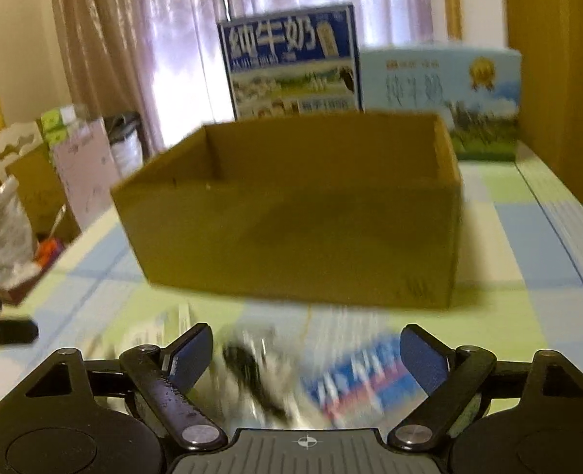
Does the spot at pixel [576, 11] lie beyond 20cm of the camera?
Yes
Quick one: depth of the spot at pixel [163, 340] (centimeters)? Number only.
26.6
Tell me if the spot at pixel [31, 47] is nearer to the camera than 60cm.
No
